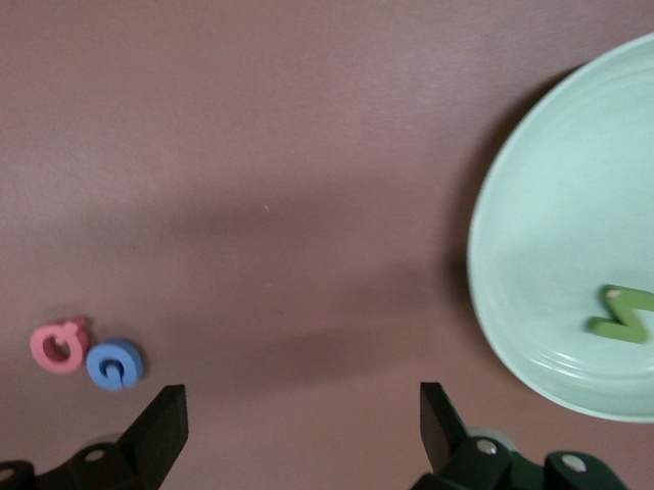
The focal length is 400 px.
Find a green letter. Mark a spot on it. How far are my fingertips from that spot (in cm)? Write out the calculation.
Where the fingertips would meet: pixel (303, 390), depth ≈ 16.4 cm
Green letter: pixel (624, 314), depth ≈ 22.0 cm
Ahead = object depth - fingertip depth = 22.0 - 16.4 = 5.6 cm
Right of the fingertips ≈ 17.7 cm
Down from the fingertips ≈ -2.1 cm
Total distance = √(ahead² + right² + down²) = √(5.6² + 17.7² + (-2.1)²) = 18.7 cm
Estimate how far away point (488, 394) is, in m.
0.24
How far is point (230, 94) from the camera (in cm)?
20.7
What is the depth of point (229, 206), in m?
0.22
